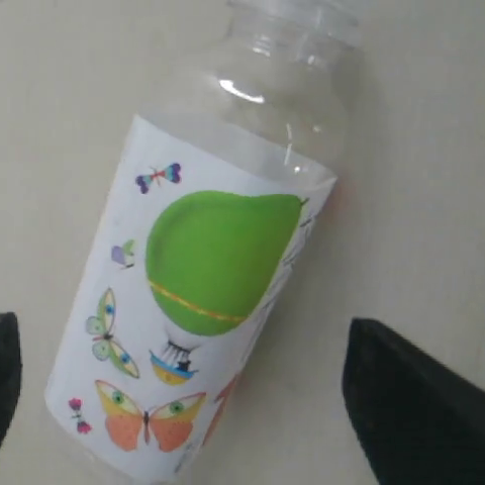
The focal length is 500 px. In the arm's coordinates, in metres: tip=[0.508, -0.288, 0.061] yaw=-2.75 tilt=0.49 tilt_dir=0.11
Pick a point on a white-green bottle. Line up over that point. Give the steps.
White-green bottle: pixel (223, 182)
Spot straight below the gripper: (233, 310)
Error right in the picture ≈ -0.003 m
Error up in the picture ≈ 0.038 m
Picture right, in the arm's axes = (cos(yaw), sin(yaw)) = (cos(-2.75), sin(-2.75)) = (-0.924, -0.382)
Picture up, in the arm's axes = (-sin(yaw), cos(yaw)) = (0.382, -0.924)
Move = error right * picture right + error up * picture up = -0.003 * (-0.924, -0.382) + 0.038 * (0.382, -0.924) = (0.017, -0.034) m
Goal = tip + move = (0.508, -0.288) + (0.017, -0.034) = (0.525, -0.322) m
Length of the move = sqrt(0.017^2 + (-0.034)^2) = 0.038 m
Already lined up (within 0.02 m)? 0.038 >= 0.02, so no
